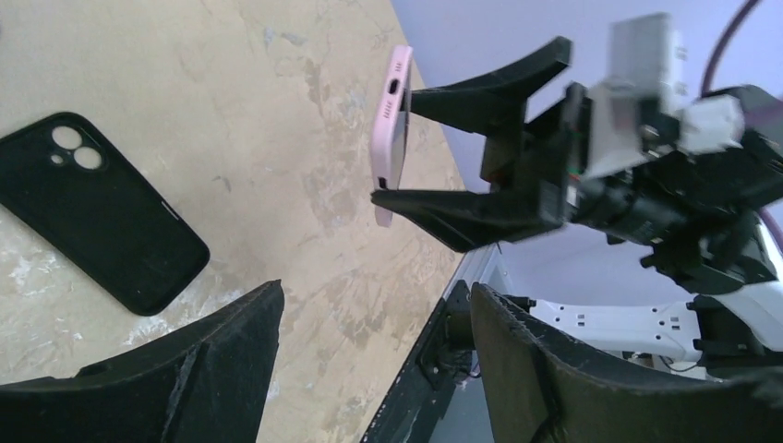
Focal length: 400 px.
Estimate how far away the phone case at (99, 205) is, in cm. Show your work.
Physical size ~ 7.9 cm
Endpoints: (57, 248), (136, 169)
Size in pixels = sqrt((136 - 57)**2 + (248 - 169)**2) = 112 px
Depth = focal length * physical size / size in pixels = 400 * 7.9 / 112 = 28.2 cm
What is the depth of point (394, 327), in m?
0.557
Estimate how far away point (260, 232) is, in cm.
40.4
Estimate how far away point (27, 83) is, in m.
0.271
